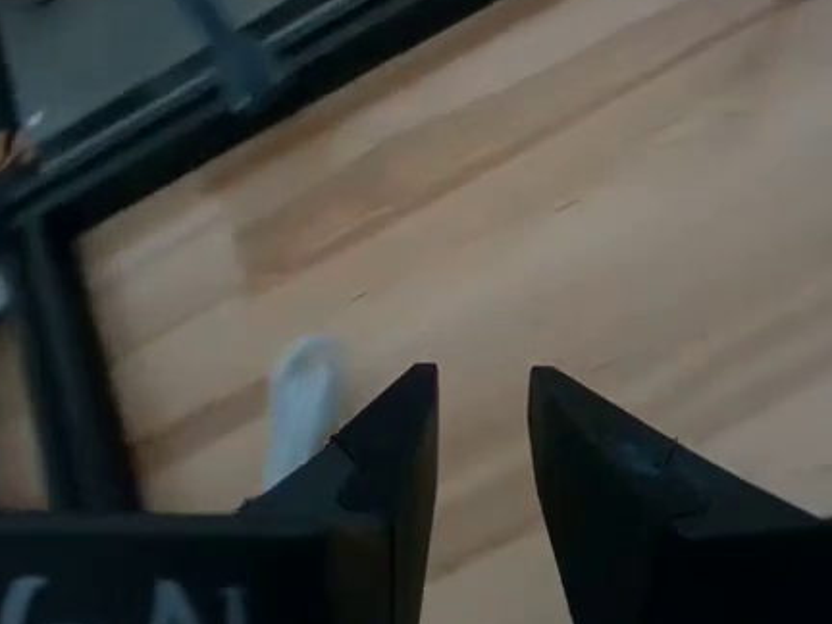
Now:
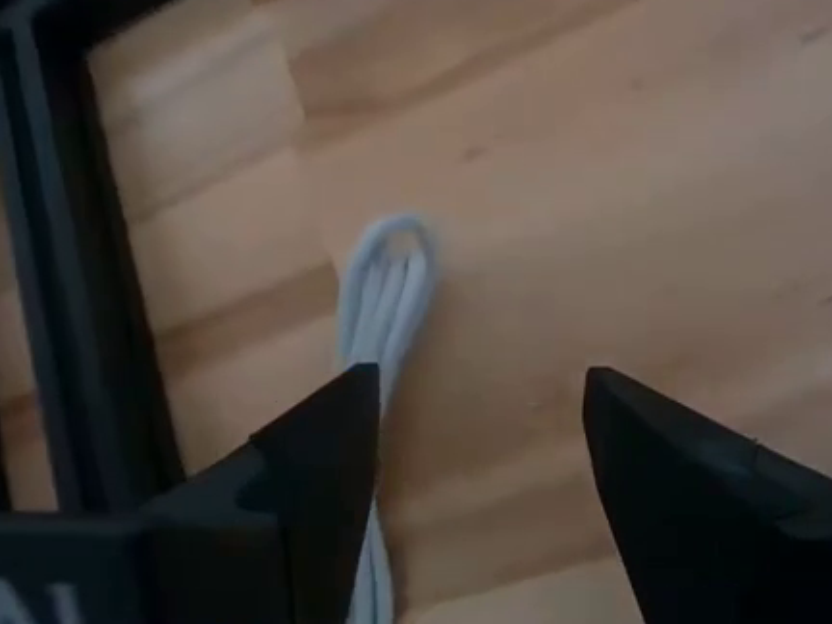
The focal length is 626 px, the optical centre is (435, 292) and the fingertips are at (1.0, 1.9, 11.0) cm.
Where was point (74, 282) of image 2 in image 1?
[72, 406]
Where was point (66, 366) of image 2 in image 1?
[65, 471]
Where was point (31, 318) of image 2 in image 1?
[38, 436]
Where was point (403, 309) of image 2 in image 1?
[314, 407]
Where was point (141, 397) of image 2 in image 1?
[125, 490]
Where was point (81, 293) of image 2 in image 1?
[78, 414]
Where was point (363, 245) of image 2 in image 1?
[288, 358]
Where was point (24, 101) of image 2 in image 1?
[32, 277]
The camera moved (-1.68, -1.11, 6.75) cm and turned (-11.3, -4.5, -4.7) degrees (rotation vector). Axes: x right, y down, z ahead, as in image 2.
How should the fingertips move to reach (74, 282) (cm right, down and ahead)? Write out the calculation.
In image 1: (72, 406)
Lens distortion: small
Without the rotation = (72, 406) rotated by (11.3, 4.5, 4.7) degrees = (136, 253)
Disparity in x = 136 - 74 = 62 px
Pixels from centre = 136 - 435 = -299 px
Depth = (focal length × move right - pixels from centre × move ahead) / disparity = (626 × (-1.68) - (-299) × 6.75) / 62 = (-1051.68 - (-2018.25)) / 62 = 966.57 / 62 = 15.6 cm
Right of the camera = (x - centre x) × depth / focal length = (74 - 435) × 15.6 / 626 = -9.0 cm
Down from the camera = (y - centre y) × depth / focal length = (282 - 292) × 15.6 / 626 = -0.2 cm
From the fingertips = (right, down, depth) - fingertips = (-9.0, -0.2, 15.6) - (1.0, 1.9, 11.0) = (-10.0, -2.1, 4.6) cm
If I closed now, would that point be between the fingertips? no
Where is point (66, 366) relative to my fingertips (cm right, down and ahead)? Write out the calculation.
In image 1: (65, 471)
Lens distortion: small
Without the rotation = (65, 471) rotated by (11.3, 4.5, 4.7) degrees = (131, 312)
Disparity in x = 131 - 66 = 65 px
Pixels from centre = 131 - 435 = -304 px
Depth = (focal length × move right - pixels from centre × move ahead) / disparity = (626 × (-1.68) - (-304) × 6.75) / 65 = (-1051.68 - (-2052)) / 65 = 1000.32 / 65 = 15.4 cm
Right of the camera = (x - centre x) × depth / focal length = (66 - 435) × 15.4 / 626 = -9.1 cm
Down from the camera = (y - centre y) × depth / focal length = (366 - 292) × 15.4 / 626 = 1.8 cm
From the fingertips = (right, down, depth) - fingertips = (-9.1, 1.8, 15.4) - (1.0, 1.9, 11.0) = (-10.1, -0.1, 4.4) cm
If I closed now, would that point be between the fingertips? no
